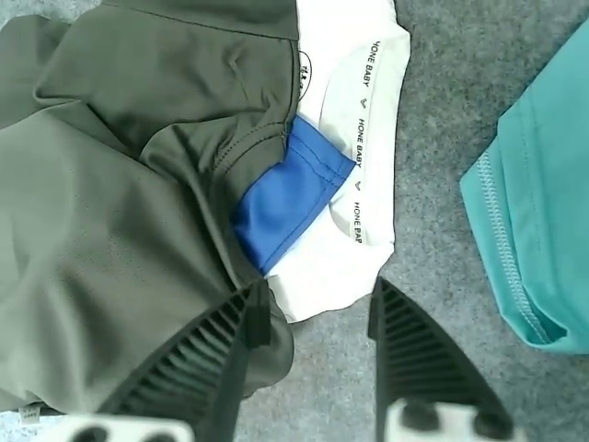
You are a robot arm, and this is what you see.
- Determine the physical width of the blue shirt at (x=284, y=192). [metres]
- Approximately 0.041 metres
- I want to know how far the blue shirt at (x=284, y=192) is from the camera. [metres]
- Approximately 0.245 metres
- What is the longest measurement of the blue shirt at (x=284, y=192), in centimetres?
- Approximately 8.1 centimetres
